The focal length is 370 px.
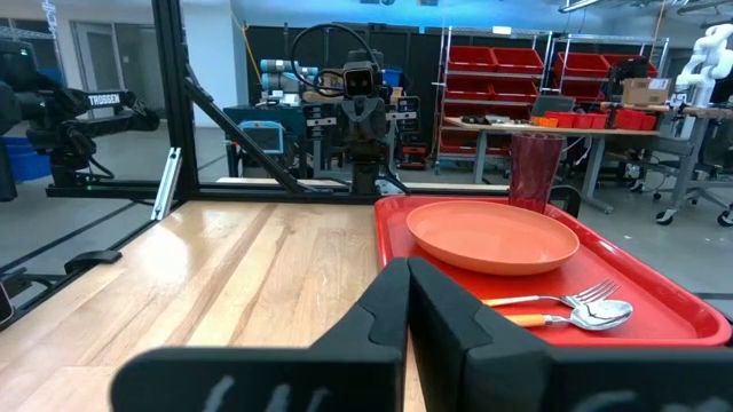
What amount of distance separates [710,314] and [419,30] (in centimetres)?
423.1

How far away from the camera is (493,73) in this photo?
3.804 metres

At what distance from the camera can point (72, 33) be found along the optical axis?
423.4cm

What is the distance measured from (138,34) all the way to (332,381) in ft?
18.656

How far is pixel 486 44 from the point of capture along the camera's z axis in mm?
4081

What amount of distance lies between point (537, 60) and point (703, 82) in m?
1.421

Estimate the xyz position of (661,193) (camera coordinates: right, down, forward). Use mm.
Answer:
(3134, -154, 3923)

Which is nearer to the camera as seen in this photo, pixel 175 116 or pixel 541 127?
pixel 175 116

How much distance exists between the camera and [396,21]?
4.333 meters

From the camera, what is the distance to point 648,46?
4.405 m

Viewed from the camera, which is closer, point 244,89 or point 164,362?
point 164,362

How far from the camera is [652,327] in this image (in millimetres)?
383

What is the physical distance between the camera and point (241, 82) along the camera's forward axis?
459.3 centimetres

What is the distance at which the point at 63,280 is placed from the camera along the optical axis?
42.9 centimetres

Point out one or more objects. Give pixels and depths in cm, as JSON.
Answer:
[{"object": "plate", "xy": [493, 234], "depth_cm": 60.8}, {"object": "tray", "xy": [675, 309], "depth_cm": 41.2}]

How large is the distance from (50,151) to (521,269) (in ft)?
2.751

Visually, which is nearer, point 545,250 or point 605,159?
point 545,250

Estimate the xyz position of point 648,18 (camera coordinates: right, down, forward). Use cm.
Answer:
(337.1, -227.9, 441.0)
